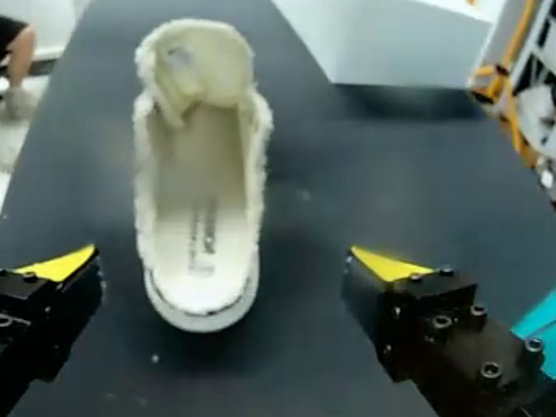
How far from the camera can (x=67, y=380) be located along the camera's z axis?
170mm

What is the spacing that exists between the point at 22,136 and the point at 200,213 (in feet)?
4.466

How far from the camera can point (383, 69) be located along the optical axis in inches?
16.90

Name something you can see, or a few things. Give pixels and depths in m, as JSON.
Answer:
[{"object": "insole", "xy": [197, 214], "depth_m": 0.247}]

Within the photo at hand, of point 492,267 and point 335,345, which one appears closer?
point 335,345

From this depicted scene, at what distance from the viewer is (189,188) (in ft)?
0.847

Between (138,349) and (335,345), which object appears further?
(335,345)

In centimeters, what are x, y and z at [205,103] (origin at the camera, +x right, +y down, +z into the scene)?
(-6.3, -9.2, 27.6)

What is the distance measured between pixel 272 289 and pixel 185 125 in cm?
15.6

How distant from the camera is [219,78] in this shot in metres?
0.242

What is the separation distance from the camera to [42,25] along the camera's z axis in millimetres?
1156

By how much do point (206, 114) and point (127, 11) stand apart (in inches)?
15.70

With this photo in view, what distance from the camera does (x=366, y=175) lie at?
0.336m

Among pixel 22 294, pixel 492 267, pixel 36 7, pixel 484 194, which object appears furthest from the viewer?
pixel 36 7

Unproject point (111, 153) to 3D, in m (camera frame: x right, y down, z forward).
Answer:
(-0.161, -0.049, 0.289)

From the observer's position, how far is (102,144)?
0.292 metres

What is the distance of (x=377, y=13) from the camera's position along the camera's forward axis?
0.348m

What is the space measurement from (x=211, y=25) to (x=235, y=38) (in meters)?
0.018
